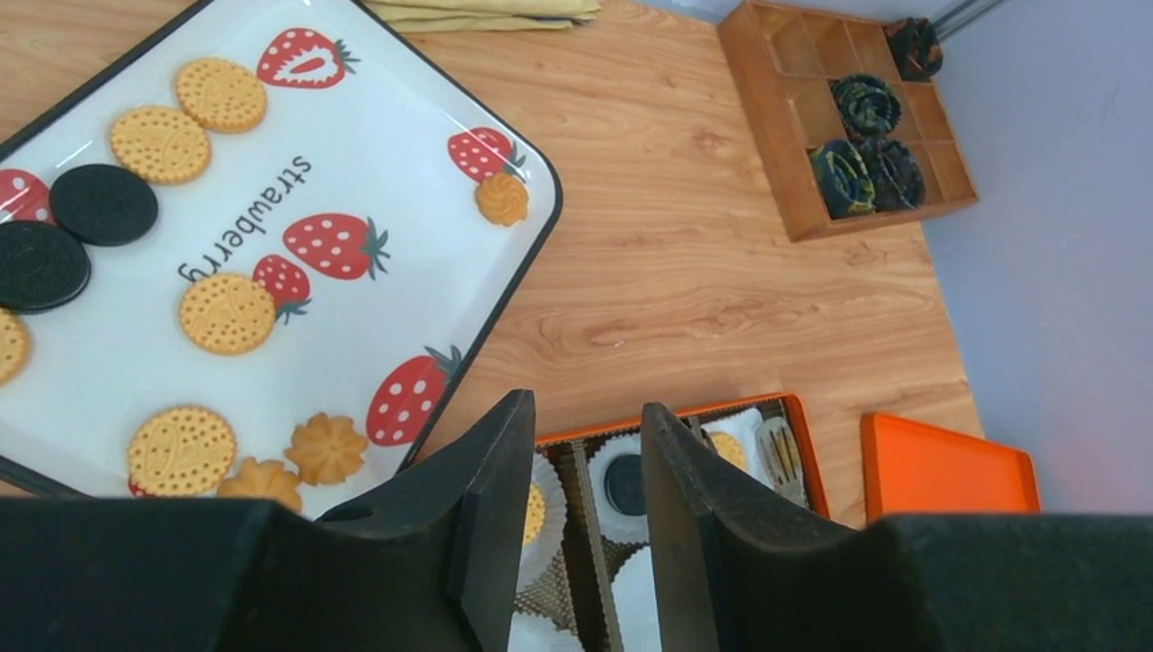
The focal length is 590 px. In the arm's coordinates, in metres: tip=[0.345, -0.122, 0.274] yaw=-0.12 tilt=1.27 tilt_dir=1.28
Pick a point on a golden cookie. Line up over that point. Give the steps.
Golden cookie: at (181, 448)
Going straight down, the gripper lands at: (384, 481)
Error right in the image ≈ -0.109 m
Error up in the image ≈ 0.008 m
Image right, in the arm's axes = (cos(yaw), sin(yaw)) = (cos(-0.12), sin(-0.12)) = (0.993, -0.120)
Image up, in the arm's axes = (-sin(yaw), cos(yaw)) = (0.120, 0.993)
Move = error right × image right + error up × image up = -0.109 × (0.993, -0.120) + 0.008 × (0.120, 0.993) = (-0.107, 0.021) m
New position = tip + move = (0.345, -0.122) + (-0.107, 0.021) = (0.238, -0.101) m
Length of the move = √((-0.107)² + 0.021²) = 0.109 m
Lined up before moving (within 0.02 m)? 0.109 ≥ 0.02, so no
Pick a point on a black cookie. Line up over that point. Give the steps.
Black cookie: at (106, 209)
Going straight down, the gripper lands at: (384, 481)
Error right in the image ≈ -0.170 m
Error up in the image ≈ 0.132 m
Image right, in the arm's axes = (cos(yaw), sin(yaw)) = (cos(-0.12), sin(-0.12)) = (0.993, -0.120)
Image up, in the arm's axes = (-sin(yaw), cos(yaw)) = (0.120, 0.993)
Move = error right × image right + error up × image up = -0.170 × (0.993, -0.120) + 0.132 × (0.120, 0.993) = (-0.153, 0.151) m
New position = tip + move = (0.345, -0.122) + (-0.153, 0.151) = (0.192, 0.029) m
Length of the move = √((-0.153)² + 0.151²) = 0.215 m
Lined up before moving (within 0.02 m)? 0.215 ≥ 0.02, so no
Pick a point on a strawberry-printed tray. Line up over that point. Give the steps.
Strawberry-printed tray: at (329, 211)
Going straight down, the gripper lands at: (384, 481)
Error right in the image ≈ -0.060 m
Error up in the image ≈ 0.170 m
Image right, in the arm's axes = (cos(yaw), sin(yaw)) = (cos(-0.12), sin(-0.12)) = (0.993, -0.120)
Image up, in the arm's axes = (-sin(yaw), cos(yaw)) = (0.120, 0.993)
Move = error right × image right + error up × image up = -0.060 × (0.993, -0.120) + 0.170 × (0.120, 0.993) = (-0.039, 0.176) m
New position = tip + move = (0.345, -0.122) + (-0.039, 0.176) = (0.306, 0.054) m
Length of the move = √((-0.039)² + 0.176²) = 0.180 m
Lined up before moving (within 0.02 m)? 0.180 ≥ 0.02, so no
